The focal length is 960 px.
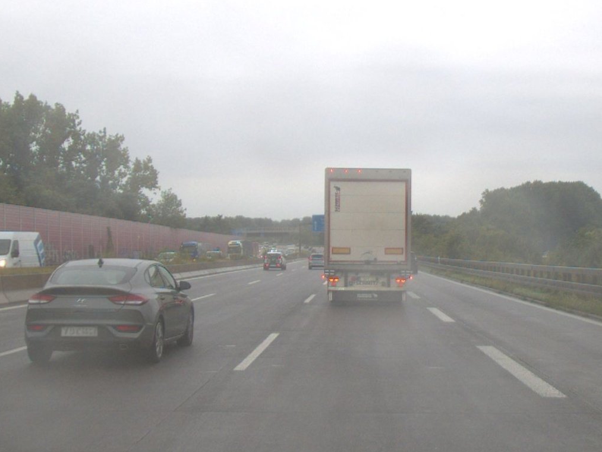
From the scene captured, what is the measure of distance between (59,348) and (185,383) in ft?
4.95

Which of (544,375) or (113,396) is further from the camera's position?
(544,375)

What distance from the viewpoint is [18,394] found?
36.7ft

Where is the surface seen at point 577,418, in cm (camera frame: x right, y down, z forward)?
(265, 175, 896)

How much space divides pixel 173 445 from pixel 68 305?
4.19m

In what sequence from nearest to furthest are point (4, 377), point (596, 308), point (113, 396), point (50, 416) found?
1. point (50, 416)
2. point (113, 396)
3. point (4, 377)
4. point (596, 308)

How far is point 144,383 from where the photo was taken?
1157cm

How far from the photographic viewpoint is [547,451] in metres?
7.41

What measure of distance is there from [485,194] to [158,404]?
18.8 metres

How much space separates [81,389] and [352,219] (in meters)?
17.1

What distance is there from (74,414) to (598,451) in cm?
500

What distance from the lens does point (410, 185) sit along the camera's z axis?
90.9ft

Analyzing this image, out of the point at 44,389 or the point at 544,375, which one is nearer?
the point at 44,389

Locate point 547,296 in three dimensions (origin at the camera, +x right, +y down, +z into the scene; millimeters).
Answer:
(8075, 2195, 30987)

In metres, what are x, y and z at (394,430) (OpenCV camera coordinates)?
(0.83, 1.73, 8.45)

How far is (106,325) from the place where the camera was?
37.9 ft

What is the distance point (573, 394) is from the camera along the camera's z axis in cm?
1045

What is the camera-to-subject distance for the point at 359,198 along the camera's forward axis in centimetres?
2772

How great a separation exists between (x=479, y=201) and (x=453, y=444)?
65.6 feet

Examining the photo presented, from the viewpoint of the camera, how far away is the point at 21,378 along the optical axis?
11660 mm

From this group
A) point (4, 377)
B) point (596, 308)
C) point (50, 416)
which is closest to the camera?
point (50, 416)

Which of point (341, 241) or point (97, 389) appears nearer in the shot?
point (97, 389)

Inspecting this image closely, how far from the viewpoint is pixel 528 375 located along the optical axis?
12.2m
